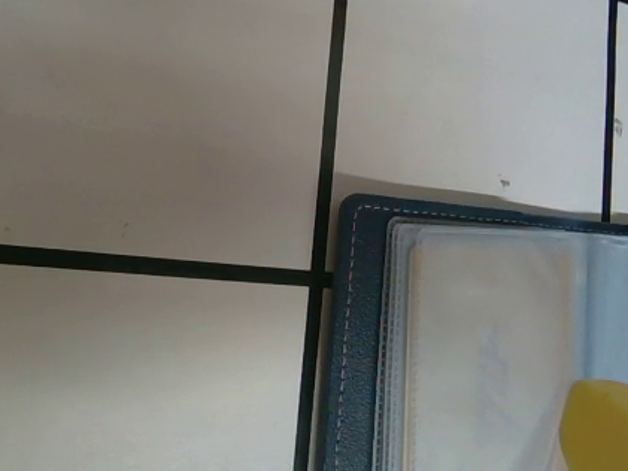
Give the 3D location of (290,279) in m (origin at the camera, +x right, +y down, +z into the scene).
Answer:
(-0.006, 0.011, 0.146)

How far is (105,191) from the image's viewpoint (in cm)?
12.6

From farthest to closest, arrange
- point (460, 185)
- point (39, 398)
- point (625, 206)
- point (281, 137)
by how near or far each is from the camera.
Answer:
point (625, 206) → point (460, 185) → point (281, 137) → point (39, 398)

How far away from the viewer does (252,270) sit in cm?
14.1

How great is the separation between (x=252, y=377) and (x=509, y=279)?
73 millimetres

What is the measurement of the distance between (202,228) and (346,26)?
2.58 inches

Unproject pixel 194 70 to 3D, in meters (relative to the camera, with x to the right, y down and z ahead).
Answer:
(-0.028, -0.039, 0.134)

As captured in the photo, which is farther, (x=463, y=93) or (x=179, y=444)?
(x=463, y=93)

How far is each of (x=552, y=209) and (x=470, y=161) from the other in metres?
0.033

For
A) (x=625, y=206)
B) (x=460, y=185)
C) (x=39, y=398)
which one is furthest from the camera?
(x=625, y=206)

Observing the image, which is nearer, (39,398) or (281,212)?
(39,398)

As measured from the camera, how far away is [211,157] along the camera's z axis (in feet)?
0.447

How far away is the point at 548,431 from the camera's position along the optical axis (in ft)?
0.555

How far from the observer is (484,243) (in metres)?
0.158

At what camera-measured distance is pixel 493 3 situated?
17.4 centimetres

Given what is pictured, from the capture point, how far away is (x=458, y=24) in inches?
6.61

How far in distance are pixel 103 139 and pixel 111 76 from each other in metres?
0.014

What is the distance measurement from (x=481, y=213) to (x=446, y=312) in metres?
0.030

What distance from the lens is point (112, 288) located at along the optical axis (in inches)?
5.00

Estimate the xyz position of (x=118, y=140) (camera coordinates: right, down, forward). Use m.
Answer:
(-0.043, -0.021, 0.127)

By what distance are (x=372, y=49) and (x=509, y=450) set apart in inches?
4.39

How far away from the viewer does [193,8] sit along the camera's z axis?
0.439 ft

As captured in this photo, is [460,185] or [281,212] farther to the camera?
[460,185]
